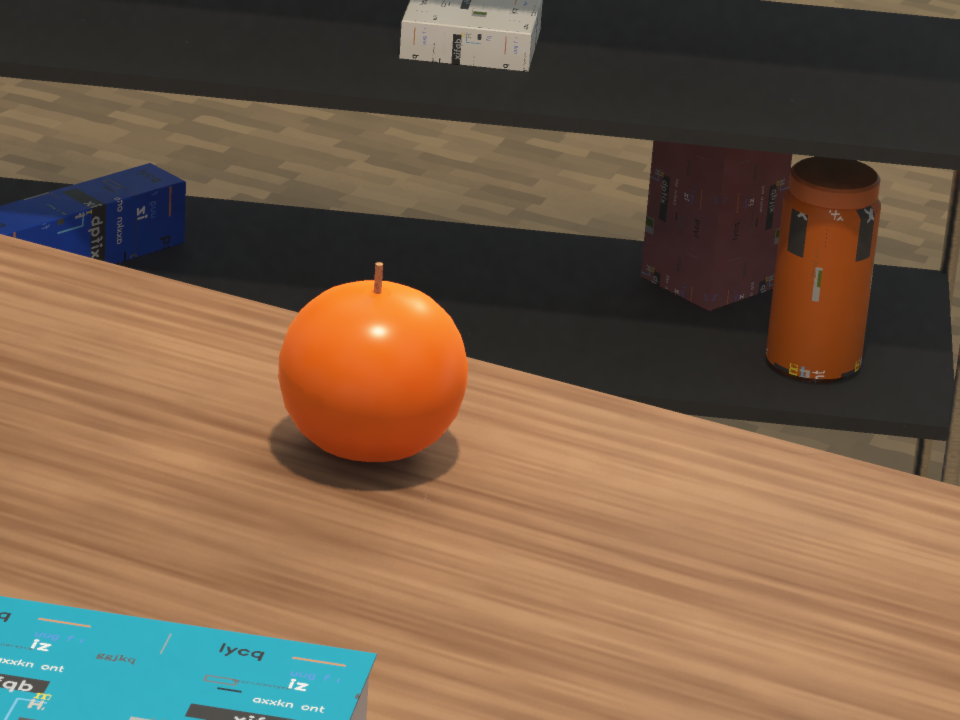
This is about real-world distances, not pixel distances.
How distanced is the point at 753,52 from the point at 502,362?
0.266 meters

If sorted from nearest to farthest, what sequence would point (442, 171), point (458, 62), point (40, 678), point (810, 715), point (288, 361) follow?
point (40, 678), point (810, 715), point (288, 361), point (458, 62), point (442, 171)

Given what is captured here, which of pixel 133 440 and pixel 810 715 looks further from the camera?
pixel 133 440

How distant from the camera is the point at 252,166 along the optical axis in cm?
354.3

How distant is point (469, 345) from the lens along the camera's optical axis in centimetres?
231.0

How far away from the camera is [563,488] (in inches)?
44.33

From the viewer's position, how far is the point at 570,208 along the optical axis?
3500mm

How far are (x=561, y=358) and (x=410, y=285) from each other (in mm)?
144

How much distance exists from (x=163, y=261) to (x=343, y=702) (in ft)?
4.862

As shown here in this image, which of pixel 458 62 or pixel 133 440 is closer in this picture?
pixel 133 440

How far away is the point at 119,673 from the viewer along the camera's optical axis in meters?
0.942

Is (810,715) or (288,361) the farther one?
(288,361)

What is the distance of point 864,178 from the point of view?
7.377ft

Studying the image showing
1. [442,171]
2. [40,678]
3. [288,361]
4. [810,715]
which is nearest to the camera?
[40,678]

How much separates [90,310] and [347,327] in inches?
5.99

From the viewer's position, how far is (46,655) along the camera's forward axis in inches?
37.32

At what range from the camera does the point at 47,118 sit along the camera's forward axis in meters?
3.622

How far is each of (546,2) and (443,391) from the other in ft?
4.196

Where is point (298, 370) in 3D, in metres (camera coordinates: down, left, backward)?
(0.003, 0.058, -1.110)

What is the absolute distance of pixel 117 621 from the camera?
96.7 centimetres

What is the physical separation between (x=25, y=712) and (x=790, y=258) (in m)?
1.387

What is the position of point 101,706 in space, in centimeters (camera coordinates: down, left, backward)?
(9.3, 10.2, -92.7)

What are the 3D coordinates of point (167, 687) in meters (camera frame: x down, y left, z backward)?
(0.089, 0.085, -0.937)
